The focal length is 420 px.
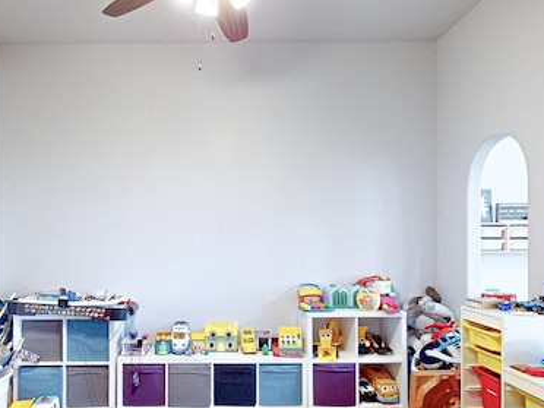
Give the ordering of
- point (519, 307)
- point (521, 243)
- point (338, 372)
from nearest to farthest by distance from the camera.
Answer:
1. point (519, 307)
2. point (338, 372)
3. point (521, 243)

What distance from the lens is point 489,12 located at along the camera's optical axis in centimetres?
298

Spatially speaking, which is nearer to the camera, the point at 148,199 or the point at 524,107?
the point at 524,107

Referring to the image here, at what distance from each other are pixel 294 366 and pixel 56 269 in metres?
1.97

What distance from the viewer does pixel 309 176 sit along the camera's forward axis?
344 cm

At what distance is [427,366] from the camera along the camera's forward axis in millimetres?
2832

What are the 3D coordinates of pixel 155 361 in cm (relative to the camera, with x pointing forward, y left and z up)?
(279, 82, -112)

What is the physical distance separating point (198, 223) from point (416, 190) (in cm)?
177

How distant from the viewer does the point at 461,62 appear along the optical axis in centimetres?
330

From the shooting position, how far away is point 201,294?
10.7ft

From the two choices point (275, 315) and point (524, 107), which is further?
point (275, 315)

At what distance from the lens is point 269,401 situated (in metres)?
2.90

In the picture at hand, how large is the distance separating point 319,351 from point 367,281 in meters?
0.68

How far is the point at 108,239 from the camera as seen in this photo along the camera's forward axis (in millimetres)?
3162

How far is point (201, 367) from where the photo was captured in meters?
2.83

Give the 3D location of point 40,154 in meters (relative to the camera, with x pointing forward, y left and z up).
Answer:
(3.13, 1.84, 0.39)

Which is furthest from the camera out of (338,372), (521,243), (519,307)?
(521,243)

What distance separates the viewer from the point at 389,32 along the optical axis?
342 centimetres

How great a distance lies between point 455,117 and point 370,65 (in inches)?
30.2

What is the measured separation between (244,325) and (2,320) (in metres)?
1.74

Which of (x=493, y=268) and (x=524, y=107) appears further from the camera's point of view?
(x=493, y=268)

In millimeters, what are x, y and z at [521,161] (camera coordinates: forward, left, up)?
(4543, -2405, 392)

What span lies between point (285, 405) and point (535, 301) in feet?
5.45
